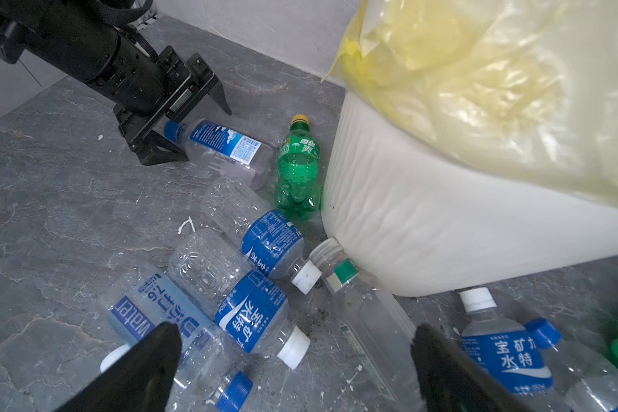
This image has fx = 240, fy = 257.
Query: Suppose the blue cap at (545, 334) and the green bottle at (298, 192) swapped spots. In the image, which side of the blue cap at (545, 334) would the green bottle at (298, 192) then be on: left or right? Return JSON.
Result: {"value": "right"}
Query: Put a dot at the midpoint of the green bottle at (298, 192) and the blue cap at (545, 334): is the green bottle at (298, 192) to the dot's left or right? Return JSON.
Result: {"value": "left"}
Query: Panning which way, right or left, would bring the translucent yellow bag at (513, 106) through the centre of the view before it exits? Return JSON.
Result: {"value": "right"}
